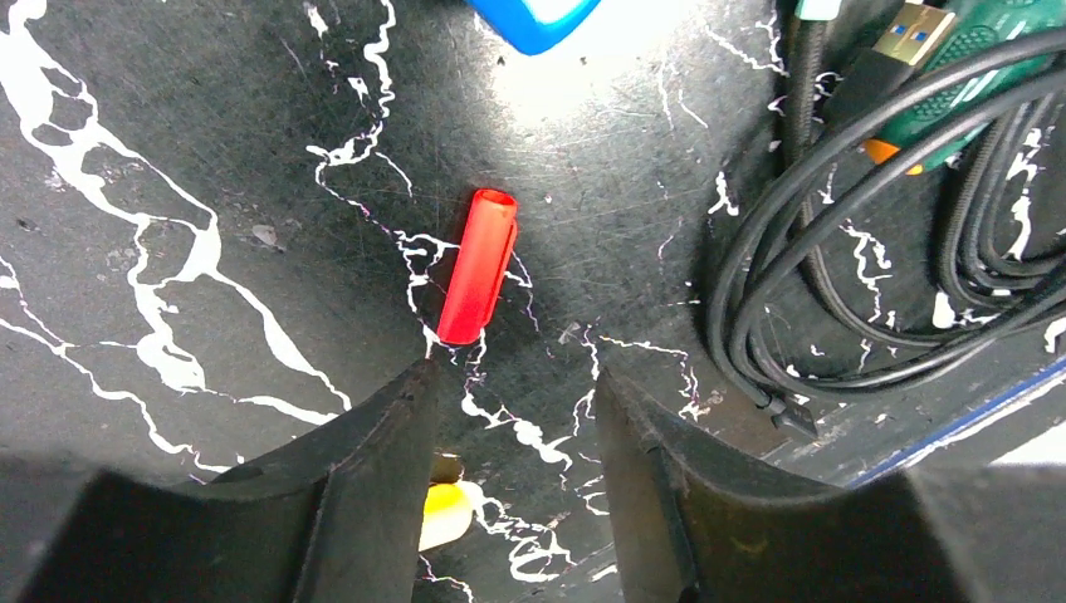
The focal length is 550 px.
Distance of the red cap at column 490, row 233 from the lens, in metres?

0.136 m

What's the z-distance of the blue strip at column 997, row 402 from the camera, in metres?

0.270 m

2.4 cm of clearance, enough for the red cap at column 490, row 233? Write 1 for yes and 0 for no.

1

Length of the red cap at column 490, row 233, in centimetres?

4.4 cm

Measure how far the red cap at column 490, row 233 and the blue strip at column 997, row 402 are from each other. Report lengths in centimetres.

28.9 cm

